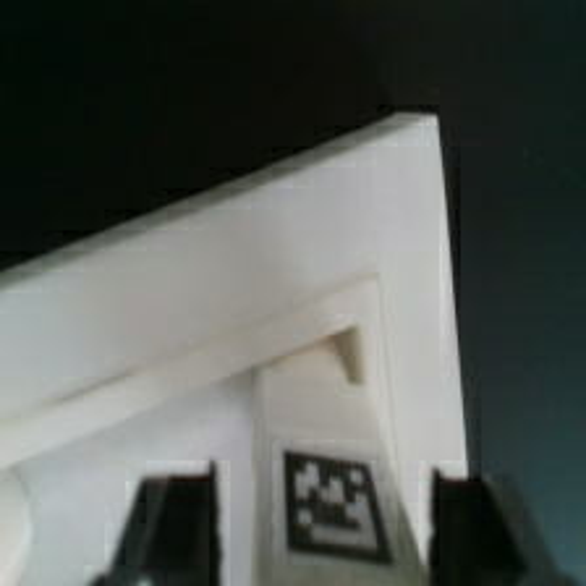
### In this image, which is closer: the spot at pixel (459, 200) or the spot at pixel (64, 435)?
Of the spot at pixel (459, 200) and the spot at pixel (64, 435), the one in front from the camera's view is the spot at pixel (64, 435).

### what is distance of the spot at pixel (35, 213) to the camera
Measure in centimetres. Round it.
The camera's distance to the spot at pixel (35, 213) comes out to 13 centimeters.

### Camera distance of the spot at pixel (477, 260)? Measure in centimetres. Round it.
By my estimate, the spot at pixel (477, 260) is 15 centimeters from the camera.

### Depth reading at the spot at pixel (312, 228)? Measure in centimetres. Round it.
The distance from the camera to the spot at pixel (312, 228) is 11 centimeters.

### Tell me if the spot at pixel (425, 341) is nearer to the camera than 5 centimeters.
no

